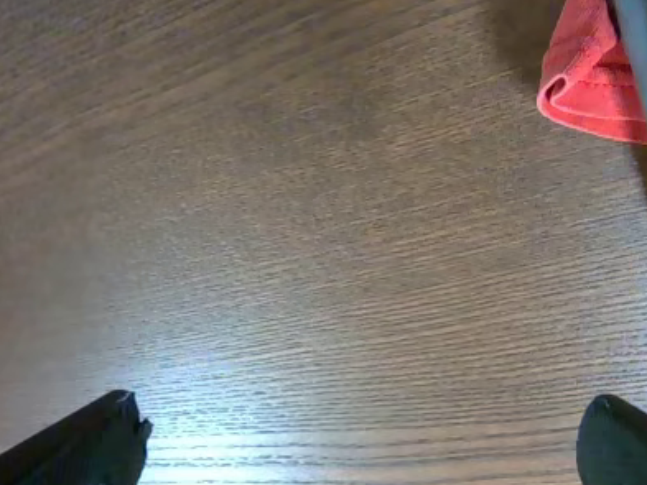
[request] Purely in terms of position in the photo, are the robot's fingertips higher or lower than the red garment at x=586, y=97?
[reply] In the photo, the robot's fingertips appear lower than the red garment at x=586, y=97.
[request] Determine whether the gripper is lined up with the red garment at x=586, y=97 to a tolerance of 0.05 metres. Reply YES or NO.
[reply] NO.
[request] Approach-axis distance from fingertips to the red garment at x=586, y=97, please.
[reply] Estimated 8 centimetres.
